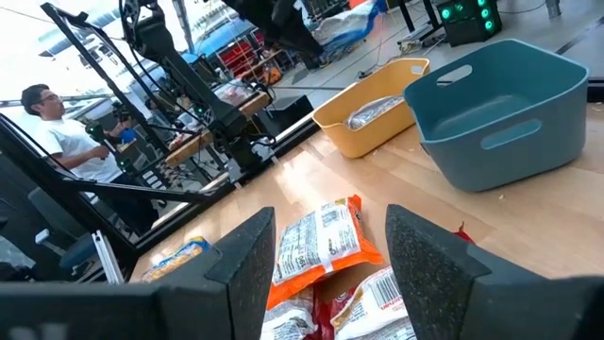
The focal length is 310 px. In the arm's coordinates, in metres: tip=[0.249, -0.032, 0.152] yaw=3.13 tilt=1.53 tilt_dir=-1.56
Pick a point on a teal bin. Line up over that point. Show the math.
Teal bin: pixel (497, 104)
Going straight down, the gripper lands: below the image
Gap right in the image ≈ 0.213 m
Gap up in the image ≈ 0.331 m
Image right, in the arm's axes = (cos(yaw), sin(yaw)) = (cos(3.13), sin(3.13)) = (-1.000, 0.012)
Image up, in the arm's axes = (-sin(yaw), cos(yaw)) = (-0.012, -1.000)
Move = gap right · image right + gap up · image up = 0.213 · (-1.000, 0.012) + 0.331 · (-0.012, -1.000) = (-0.217, -0.328) m
Target = tip + move = (0.249, -0.032) + (-0.217, -0.328) = (0.032, -0.360) m
Length of the move = √((-0.217)² + (-0.328)²) = 0.393 m
Lined up to begin with (within 0.02 m)? 0.393 ≥ 0.02, so no
